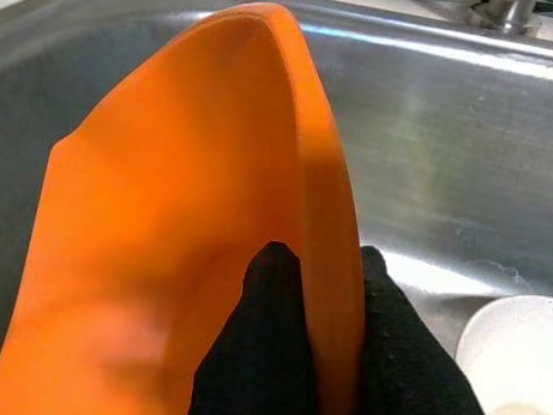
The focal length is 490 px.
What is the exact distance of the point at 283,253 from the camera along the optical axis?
0.079m

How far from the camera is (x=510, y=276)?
346 millimetres

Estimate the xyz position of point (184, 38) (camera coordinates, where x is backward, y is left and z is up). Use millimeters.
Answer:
(-133, 25, 46)

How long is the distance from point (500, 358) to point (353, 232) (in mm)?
265

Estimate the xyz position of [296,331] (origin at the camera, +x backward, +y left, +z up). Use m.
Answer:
(-0.064, -0.003, -0.017)

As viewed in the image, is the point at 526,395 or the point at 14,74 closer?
the point at 14,74

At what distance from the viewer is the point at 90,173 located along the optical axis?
0.614 feet

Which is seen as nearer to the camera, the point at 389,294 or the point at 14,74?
the point at 389,294

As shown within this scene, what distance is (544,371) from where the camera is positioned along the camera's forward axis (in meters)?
0.286

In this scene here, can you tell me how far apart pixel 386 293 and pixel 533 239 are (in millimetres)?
307

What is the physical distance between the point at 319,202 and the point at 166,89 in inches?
3.84

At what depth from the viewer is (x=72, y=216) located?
19.0 centimetres

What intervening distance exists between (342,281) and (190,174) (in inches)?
4.36

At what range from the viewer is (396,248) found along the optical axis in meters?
0.362

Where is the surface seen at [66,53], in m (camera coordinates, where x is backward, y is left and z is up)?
(-0.260, 0.113, 0.083)

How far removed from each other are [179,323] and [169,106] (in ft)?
0.272

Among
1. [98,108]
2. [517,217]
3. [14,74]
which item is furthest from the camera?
[517,217]

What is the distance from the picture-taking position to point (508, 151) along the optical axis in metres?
0.300

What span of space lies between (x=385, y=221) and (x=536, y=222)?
4.03 inches

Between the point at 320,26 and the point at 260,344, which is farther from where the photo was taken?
the point at 320,26

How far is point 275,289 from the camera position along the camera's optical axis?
70 mm

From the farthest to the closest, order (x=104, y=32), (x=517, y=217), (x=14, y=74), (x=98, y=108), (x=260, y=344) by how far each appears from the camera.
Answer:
1. (x=517, y=217)
2. (x=104, y=32)
3. (x=14, y=74)
4. (x=98, y=108)
5. (x=260, y=344)

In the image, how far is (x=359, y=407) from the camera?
0.060 m
